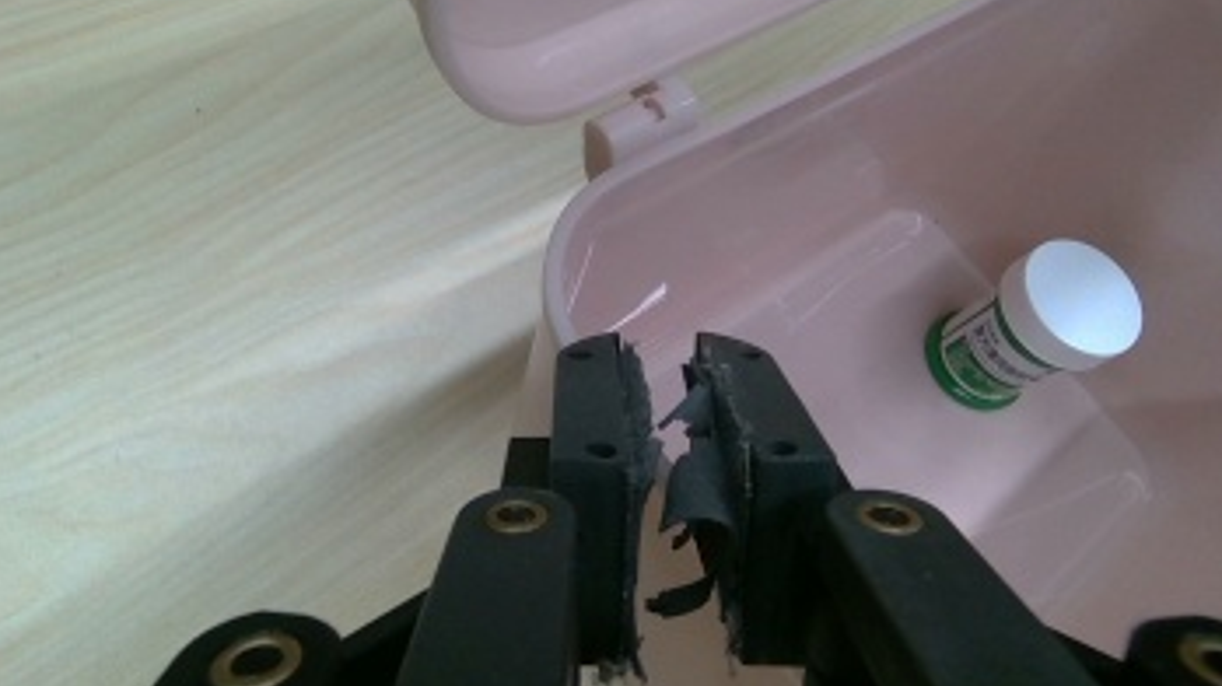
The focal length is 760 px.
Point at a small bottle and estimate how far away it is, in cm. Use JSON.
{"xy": [1055, 320], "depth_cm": 22.7}
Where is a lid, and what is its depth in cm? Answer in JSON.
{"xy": [547, 47], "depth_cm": 12.5}
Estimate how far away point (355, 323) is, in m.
0.242
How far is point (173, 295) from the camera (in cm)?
23.3
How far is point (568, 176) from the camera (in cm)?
28.0
